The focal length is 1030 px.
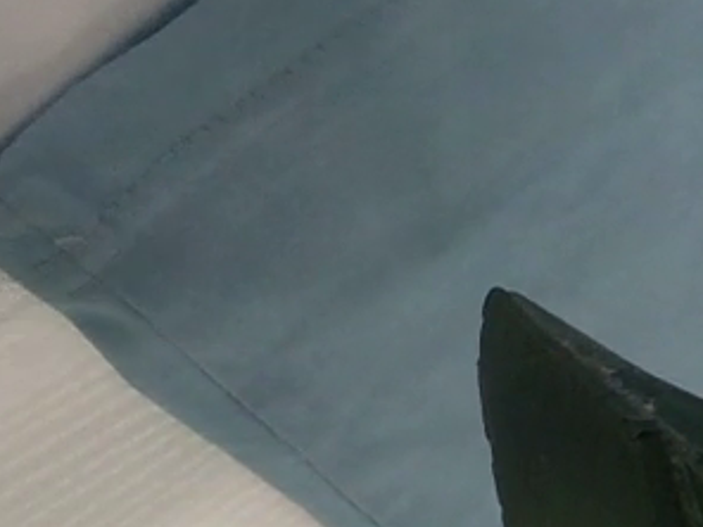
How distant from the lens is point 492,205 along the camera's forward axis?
0.166 m

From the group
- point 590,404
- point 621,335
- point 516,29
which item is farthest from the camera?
point 621,335

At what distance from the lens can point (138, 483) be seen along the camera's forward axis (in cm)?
17.3

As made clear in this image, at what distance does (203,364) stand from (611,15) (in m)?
0.082

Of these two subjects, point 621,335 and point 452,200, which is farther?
point 621,335

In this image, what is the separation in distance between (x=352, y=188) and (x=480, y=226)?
0.077 feet

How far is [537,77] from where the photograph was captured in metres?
0.158

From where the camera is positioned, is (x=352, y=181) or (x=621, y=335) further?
(x=621, y=335)

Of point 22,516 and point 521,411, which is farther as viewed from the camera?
point 22,516

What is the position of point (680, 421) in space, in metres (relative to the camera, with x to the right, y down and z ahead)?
(0.031, 0.015, 0.102)

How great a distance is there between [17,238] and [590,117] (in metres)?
0.089

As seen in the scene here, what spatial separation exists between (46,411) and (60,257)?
0.028 meters

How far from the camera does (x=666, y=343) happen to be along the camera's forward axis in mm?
194

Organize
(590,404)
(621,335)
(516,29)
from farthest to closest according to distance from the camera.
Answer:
(621,335), (516,29), (590,404)

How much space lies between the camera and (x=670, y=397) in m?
0.109

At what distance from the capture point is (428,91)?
15.3 cm

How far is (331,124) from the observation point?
0.151 metres

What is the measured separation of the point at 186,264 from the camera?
15.5cm

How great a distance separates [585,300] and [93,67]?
0.094m

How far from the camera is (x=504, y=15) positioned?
5.93 inches

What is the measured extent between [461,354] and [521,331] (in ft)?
0.158

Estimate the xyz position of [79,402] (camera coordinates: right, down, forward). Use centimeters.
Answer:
(-4.4, 2.2, 16.1)

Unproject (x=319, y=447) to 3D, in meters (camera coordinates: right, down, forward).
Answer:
(-0.006, 0.032, 0.181)
